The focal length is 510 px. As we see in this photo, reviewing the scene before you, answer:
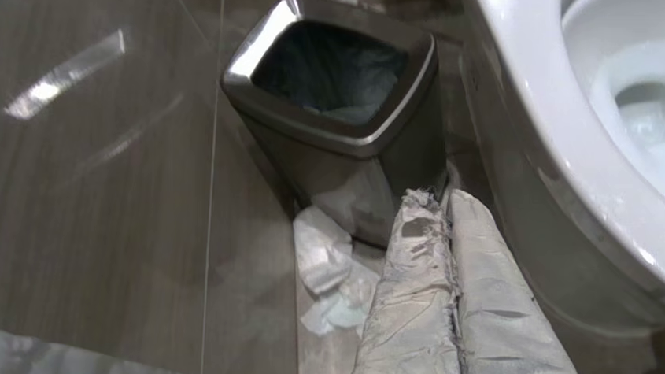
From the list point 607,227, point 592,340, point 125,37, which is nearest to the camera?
point 607,227

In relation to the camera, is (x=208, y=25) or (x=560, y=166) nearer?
(x=560, y=166)

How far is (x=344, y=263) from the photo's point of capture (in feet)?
2.430

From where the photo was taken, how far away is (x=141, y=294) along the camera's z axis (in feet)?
1.331

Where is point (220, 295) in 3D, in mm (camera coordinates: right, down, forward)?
(-113, 112, 531)

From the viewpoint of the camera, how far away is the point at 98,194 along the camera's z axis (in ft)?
1.253

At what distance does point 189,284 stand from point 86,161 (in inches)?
5.88

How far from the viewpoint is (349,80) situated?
693 mm

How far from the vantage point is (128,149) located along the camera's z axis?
42.6cm

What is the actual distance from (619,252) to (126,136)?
0.375 m

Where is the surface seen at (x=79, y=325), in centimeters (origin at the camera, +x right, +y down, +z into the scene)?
(-16.1, 8.9, 33.9)

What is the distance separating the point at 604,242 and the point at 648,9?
12.22 inches

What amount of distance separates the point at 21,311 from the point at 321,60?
47.4cm

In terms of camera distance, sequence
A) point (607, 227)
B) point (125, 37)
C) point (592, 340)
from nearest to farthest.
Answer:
point (607, 227) → point (125, 37) → point (592, 340)

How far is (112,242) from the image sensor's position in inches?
15.20

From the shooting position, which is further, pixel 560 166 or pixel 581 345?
pixel 581 345

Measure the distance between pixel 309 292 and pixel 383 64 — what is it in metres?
0.338

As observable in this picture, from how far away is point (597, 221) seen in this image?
31.5cm

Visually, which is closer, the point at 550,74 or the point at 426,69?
the point at 550,74

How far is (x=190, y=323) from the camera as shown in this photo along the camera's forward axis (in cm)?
46.4

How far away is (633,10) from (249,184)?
476 millimetres

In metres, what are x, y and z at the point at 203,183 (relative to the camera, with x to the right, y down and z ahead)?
(-0.130, -0.002, 0.543)

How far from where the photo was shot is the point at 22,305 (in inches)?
11.85
